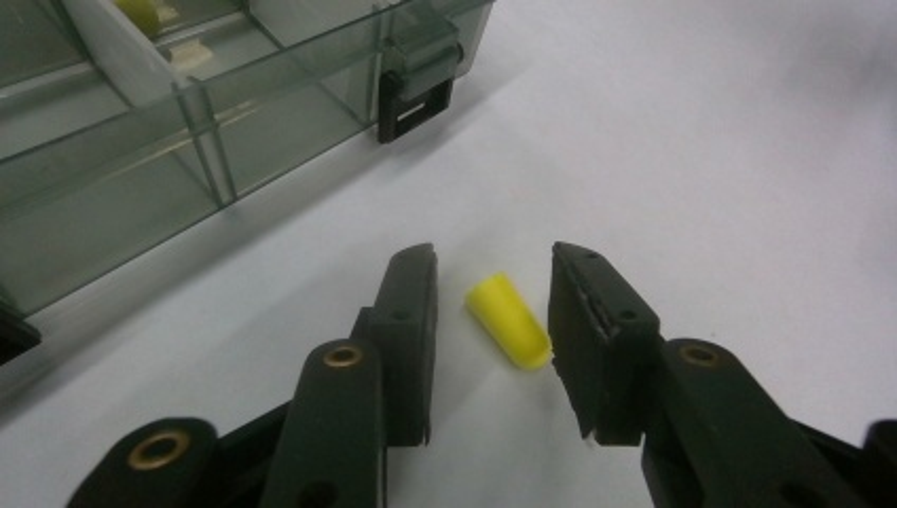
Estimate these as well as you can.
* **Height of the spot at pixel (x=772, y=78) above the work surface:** 0 cm
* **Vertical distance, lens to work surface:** 11 cm
